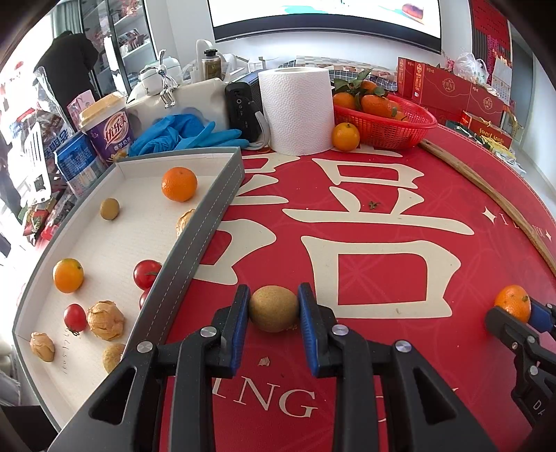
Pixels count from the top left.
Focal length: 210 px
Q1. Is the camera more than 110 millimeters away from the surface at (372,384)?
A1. no

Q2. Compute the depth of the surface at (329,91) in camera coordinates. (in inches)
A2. 7.3

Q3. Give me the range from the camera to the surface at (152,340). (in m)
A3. 0.099

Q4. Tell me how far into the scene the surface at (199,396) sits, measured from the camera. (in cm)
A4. 4.5

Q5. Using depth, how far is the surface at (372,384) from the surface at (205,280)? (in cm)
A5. 12.3

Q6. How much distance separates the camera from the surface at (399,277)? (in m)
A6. 0.126

